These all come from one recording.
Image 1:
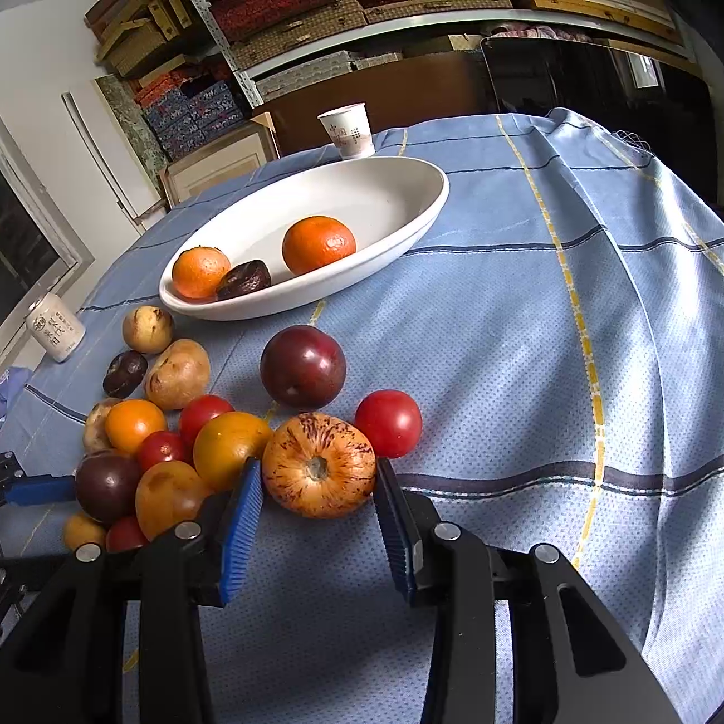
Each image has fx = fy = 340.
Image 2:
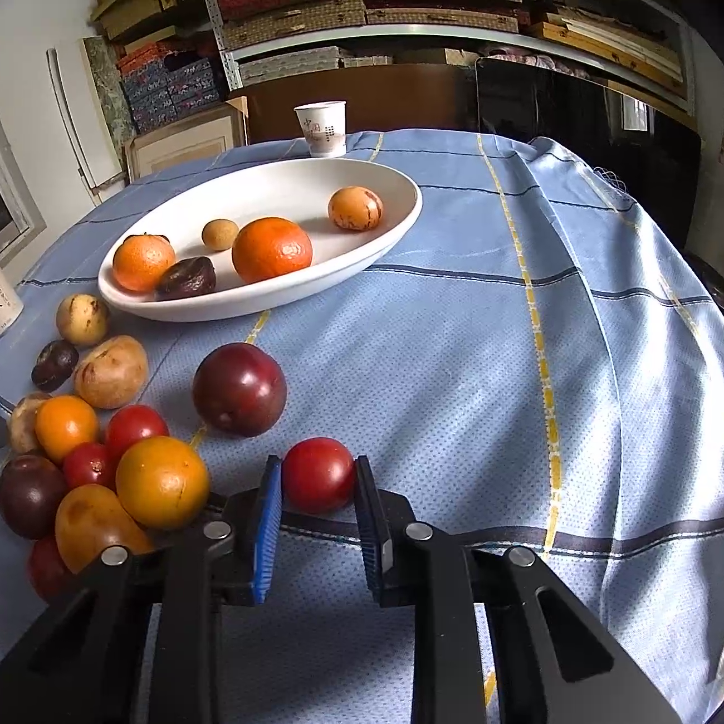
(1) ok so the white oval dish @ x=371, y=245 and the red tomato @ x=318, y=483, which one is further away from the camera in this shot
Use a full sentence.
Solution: Given the white oval dish @ x=371, y=245 and the red tomato @ x=318, y=483, the farther one from the lens is the white oval dish.
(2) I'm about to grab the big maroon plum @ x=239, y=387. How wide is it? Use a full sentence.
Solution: The real width of the big maroon plum @ x=239, y=387 is roughly 39 mm.
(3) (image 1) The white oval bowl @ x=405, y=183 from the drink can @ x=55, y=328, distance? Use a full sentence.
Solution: The Euclidean distance from the white oval bowl @ x=405, y=183 to the drink can @ x=55, y=328 measures 447 mm.
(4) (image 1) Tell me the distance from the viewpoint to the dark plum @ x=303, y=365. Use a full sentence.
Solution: The distance between the lens and the dark plum @ x=303, y=365 is 148 mm.
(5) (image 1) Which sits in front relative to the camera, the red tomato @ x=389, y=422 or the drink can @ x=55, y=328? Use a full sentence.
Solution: Between the red tomato @ x=389, y=422 and the drink can @ x=55, y=328, the lens is nearest to the red tomato.
